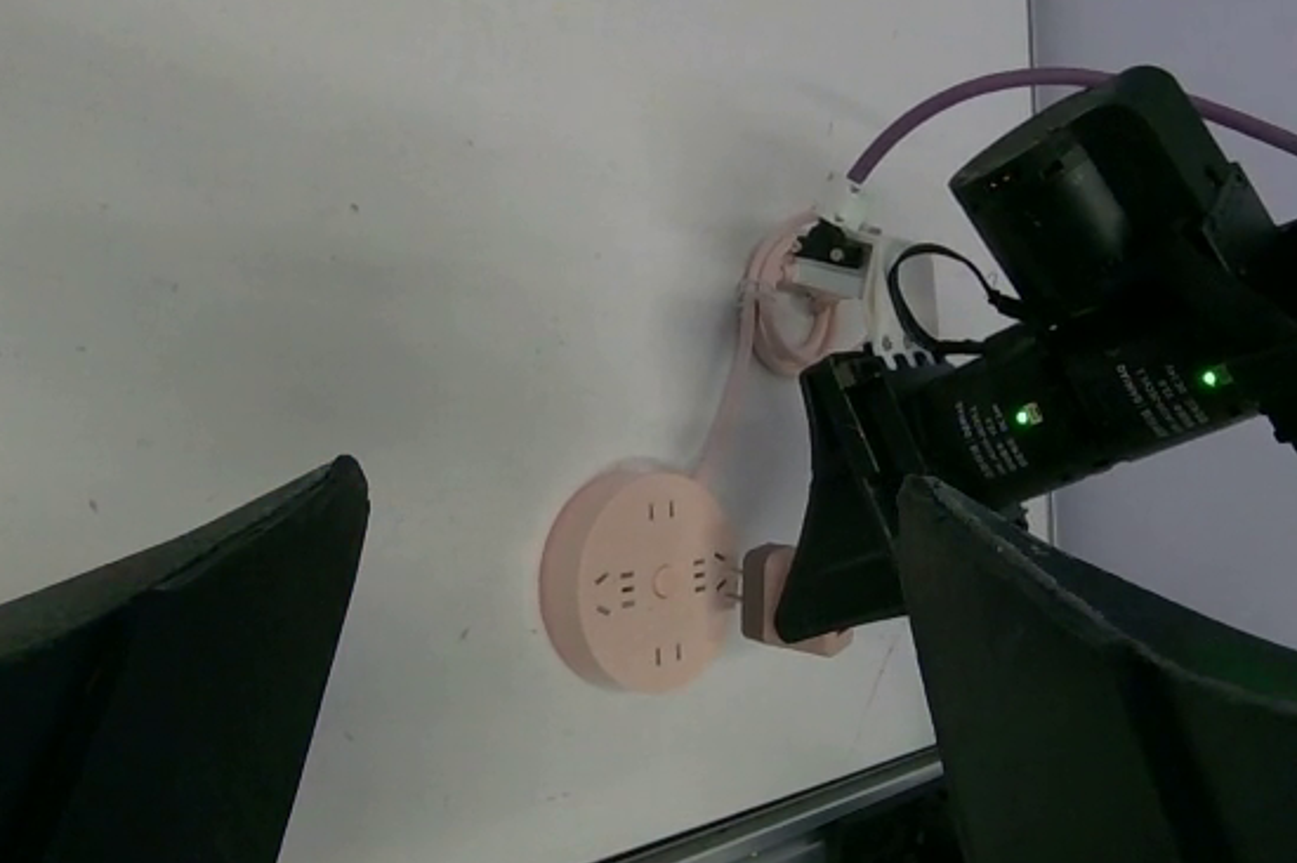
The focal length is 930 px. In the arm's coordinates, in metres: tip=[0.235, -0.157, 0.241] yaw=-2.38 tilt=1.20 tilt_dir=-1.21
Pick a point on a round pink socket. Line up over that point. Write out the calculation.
Round pink socket: pixel (635, 576)
Going straight down, the gripper lands at: (174, 501)
Gap right in the picture ≈ 0.185 m
Gap up in the picture ≈ -0.028 m
Picture right, in the arm's axes = (cos(yaw), sin(yaw)) = (cos(-2.38), sin(-2.38)) = (-0.724, -0.690)
Picture up, in the arm's axes = (-sin(yaw), cos(yaw)) = (0.690, -0.724)
Move = gap right × picture right + gap up × picture up = 0.185 × (-0.724, -0.690) + (-0.028) × (0.690, -0.724) = (-0.153, -0.107) m
Goal = tip + move = (0.235, -0.157) + (-0.153, -0.107) = (0.082, -0.264) m
Distance to move = √((-0.153)² + (-0.107)²) = 0.187 m
Lined up before moving (within 0.02 m)? 0.187 ≥ 0.02, so no
